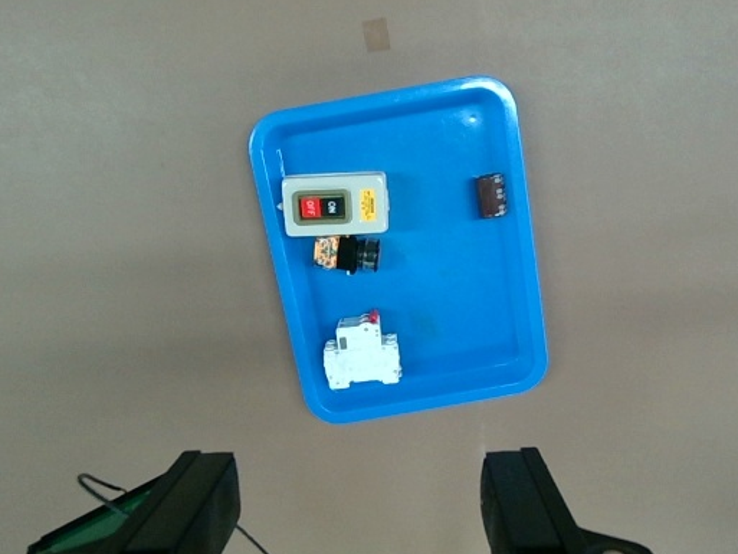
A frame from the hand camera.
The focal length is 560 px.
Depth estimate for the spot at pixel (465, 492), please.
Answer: 653 millimeters.
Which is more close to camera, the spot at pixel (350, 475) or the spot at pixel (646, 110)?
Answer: It looks like the spot at pixel (646, 110) is nearer.
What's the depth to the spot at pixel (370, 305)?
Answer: 604 millimeters from the camera.
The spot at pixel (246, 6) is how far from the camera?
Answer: I'd say 537 millimeters.
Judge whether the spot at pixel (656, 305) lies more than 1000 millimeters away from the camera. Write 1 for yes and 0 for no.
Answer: 0
